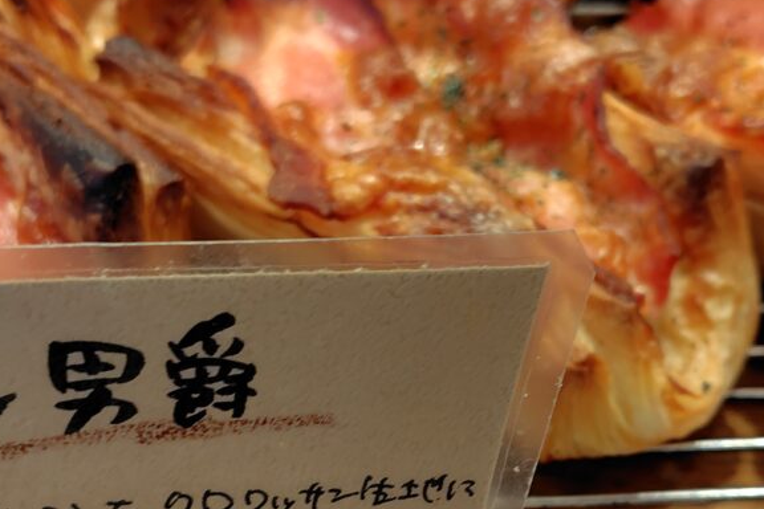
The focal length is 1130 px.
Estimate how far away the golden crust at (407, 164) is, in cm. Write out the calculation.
Endpoints: (125, 38), (694, 433)
True size ≈ 14.5 cm
Size in pixels = √((694 − 125)² + (433 − 38)²) = 693 px
Distance = focal length × true size ÷ size in pixels = 1130 × 14.5 ÷ 693 = 23.6 cm
